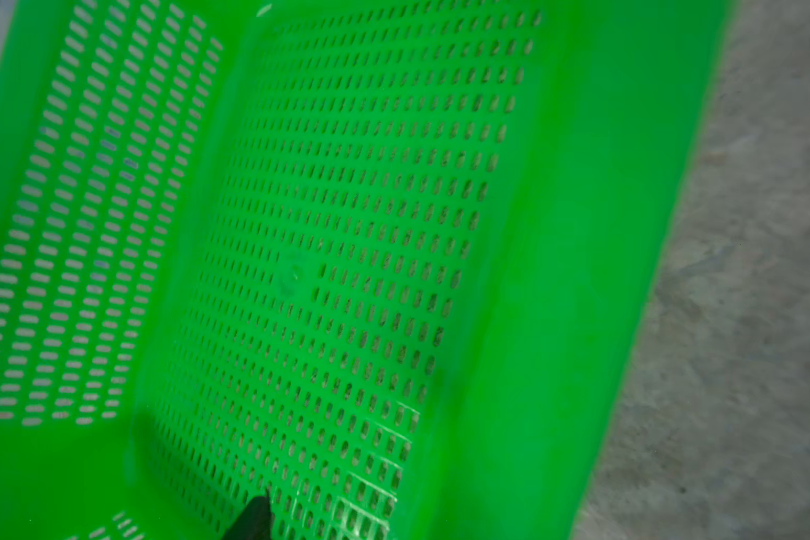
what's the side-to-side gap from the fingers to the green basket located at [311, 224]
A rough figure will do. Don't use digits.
left by thirty-one millimetres
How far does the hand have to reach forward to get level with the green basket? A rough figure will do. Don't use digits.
one hundred twenty-three millimetres
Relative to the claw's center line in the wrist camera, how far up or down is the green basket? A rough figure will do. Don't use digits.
up by forty-five millimetres
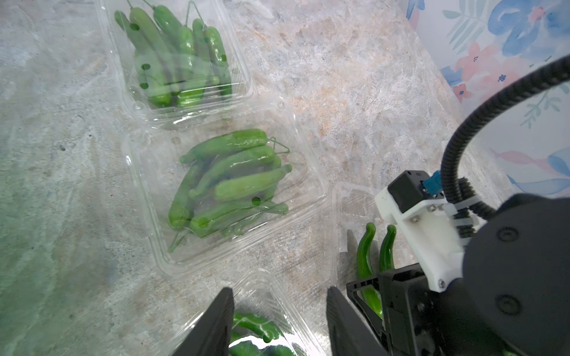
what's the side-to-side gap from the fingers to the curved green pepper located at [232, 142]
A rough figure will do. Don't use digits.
left by fifty-two millimetres
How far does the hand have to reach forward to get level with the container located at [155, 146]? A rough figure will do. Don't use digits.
one hundred sixty millimetres
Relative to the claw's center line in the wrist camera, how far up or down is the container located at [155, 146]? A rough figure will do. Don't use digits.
up by eighteen millimetres
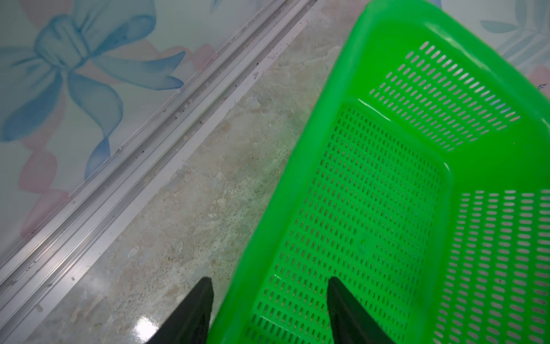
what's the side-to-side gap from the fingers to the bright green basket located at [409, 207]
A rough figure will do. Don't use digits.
right by one hundred seventy-one millimetres
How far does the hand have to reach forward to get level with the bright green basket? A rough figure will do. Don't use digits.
one hundred thirty-two millimetres
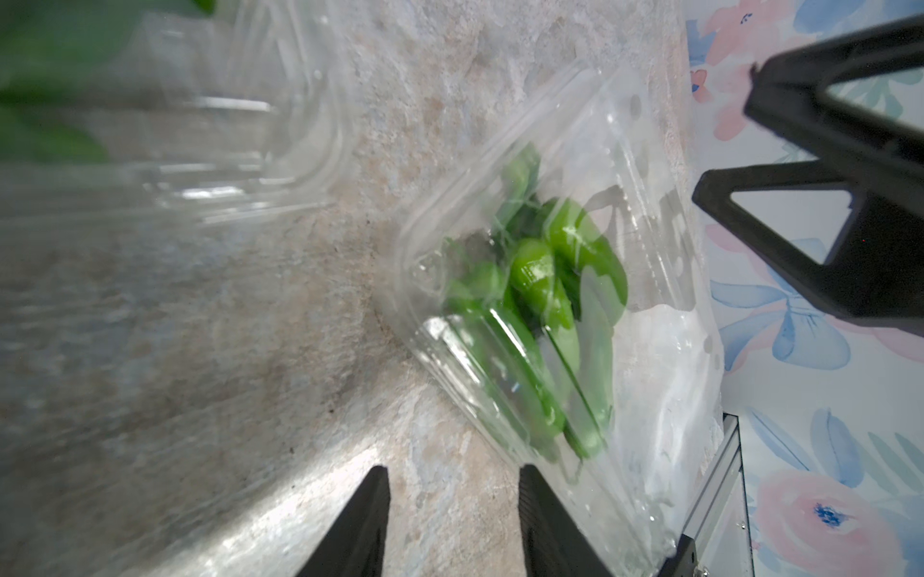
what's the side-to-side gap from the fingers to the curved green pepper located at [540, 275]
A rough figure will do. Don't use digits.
right by thirty-five millimetres
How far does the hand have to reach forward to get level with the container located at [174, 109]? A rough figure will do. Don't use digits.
forty-two millimetres
